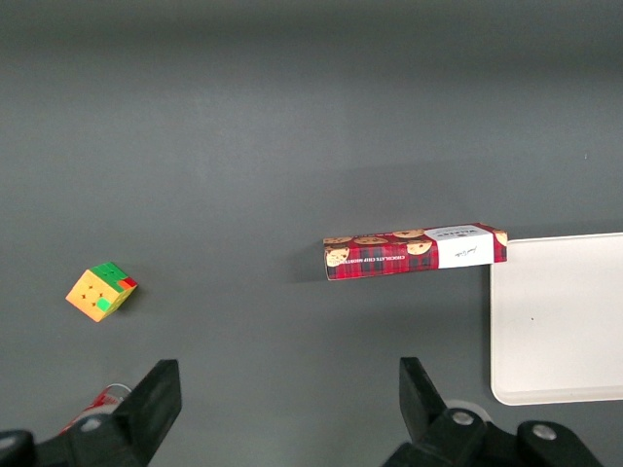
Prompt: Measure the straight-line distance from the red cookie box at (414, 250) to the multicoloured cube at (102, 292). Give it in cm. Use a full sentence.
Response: The vector from the red cookie box at (414, 250) to the multicoloured cube at (102, 292) has a length of 43.3 cm.

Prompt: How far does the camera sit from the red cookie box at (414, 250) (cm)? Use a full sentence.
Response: The distance from the camera to the red cookie box at (414, 250) is 48.3 cm.

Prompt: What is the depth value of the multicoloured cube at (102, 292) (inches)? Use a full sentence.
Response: The multicoloured cube at (102, 292) is at a depth of 20.8 in.

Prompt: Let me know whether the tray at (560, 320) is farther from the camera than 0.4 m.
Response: Yes.

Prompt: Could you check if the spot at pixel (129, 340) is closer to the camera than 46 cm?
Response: No.

